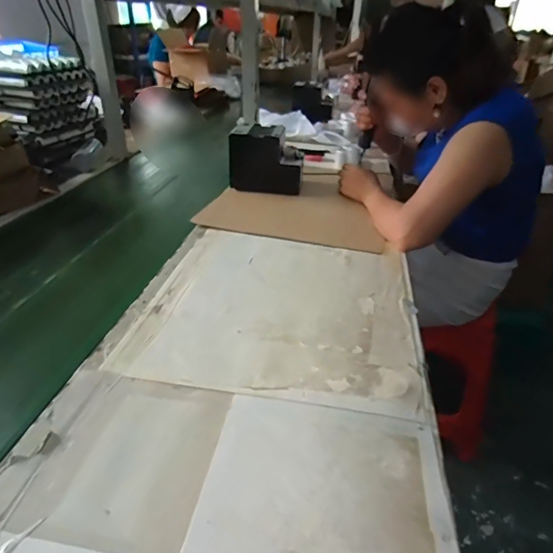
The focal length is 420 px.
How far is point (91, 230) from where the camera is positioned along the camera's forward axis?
131.5 cm

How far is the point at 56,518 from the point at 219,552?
15.3cm

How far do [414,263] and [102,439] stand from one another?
82.0 cm

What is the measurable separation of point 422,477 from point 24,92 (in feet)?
4.354

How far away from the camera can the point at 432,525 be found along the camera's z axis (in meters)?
0.390

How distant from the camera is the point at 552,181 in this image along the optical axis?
1.543 m

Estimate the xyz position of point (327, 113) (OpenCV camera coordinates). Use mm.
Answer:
(235, -758, 1970)

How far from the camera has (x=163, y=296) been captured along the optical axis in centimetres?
69.7

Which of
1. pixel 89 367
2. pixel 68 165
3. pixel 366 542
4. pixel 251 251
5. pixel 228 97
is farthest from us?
pixel 228 97

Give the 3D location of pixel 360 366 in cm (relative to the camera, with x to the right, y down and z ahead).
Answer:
(11.2, 12.1, 56.7)

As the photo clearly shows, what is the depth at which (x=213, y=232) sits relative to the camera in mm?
892

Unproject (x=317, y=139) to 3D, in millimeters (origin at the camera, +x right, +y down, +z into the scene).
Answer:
(150, -497, 1535)

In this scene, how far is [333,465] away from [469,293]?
75.3 centimetres

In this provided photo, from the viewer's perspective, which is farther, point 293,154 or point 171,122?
point 171,122

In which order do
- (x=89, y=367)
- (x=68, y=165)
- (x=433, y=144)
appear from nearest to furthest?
(x=89, y=367) → (x=433, y=144) → (x=68, y=165)

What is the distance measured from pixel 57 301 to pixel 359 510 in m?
0.922

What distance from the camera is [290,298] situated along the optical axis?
0.692m

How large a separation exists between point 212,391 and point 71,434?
0.159m

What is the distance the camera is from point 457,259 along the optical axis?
1.026m

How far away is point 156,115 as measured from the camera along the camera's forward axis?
1.896 m

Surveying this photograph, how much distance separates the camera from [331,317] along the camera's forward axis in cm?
65.9

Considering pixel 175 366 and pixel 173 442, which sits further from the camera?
pixel 175 366

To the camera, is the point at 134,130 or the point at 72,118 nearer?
the point at 72,118
